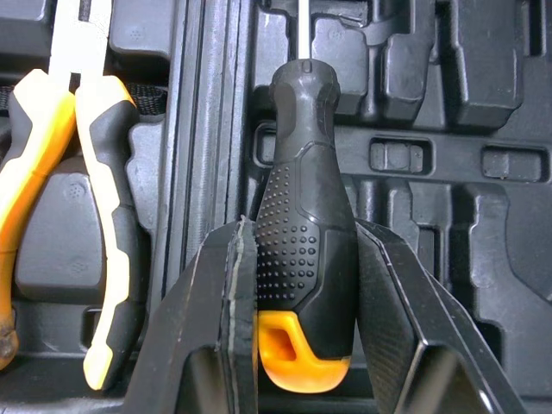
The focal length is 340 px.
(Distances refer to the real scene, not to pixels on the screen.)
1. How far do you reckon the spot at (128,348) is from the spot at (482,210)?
Roughly 11.9 centimeters.
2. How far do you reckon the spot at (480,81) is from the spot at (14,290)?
Roughly 17.6 centimeters.
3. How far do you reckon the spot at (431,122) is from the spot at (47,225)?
Roughly 13.4 centimeters.
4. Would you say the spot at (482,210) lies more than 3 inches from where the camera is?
yes
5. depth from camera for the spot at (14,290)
Maybe 11.5 centimeters.
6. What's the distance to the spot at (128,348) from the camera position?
Roughly 10.1 centimeters from the viewpoint.
